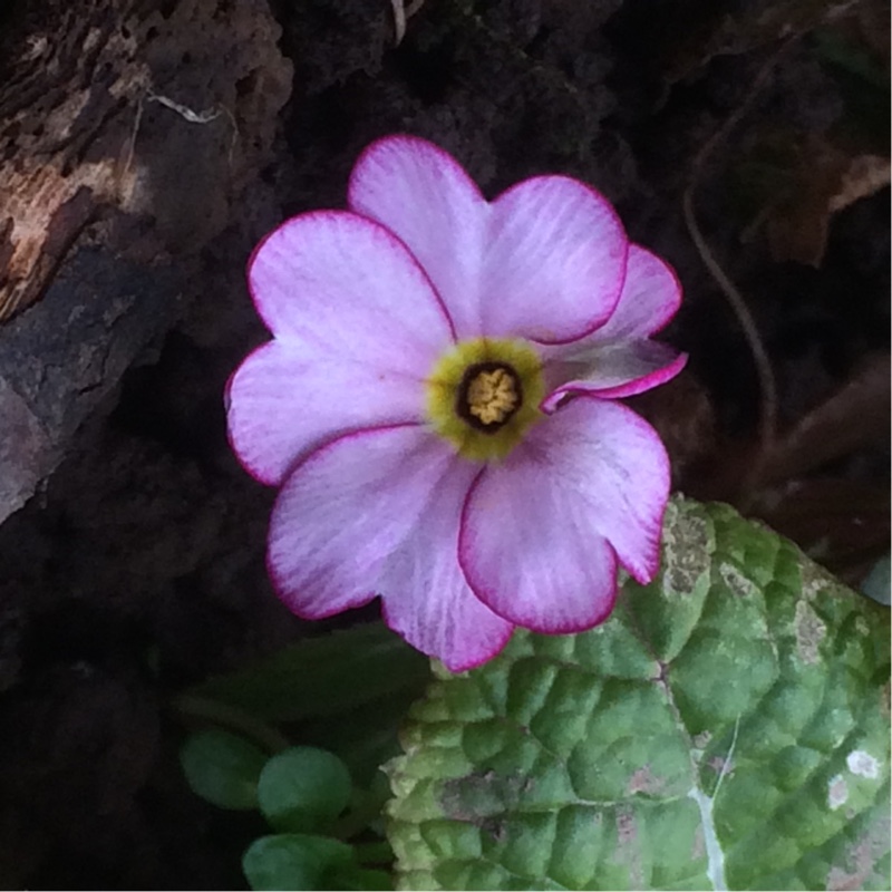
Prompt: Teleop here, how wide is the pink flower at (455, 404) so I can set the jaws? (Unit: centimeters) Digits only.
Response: 2.9

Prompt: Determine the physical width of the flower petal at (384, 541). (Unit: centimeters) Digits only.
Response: 1.3

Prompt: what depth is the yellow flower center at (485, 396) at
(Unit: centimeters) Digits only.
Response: 10.9

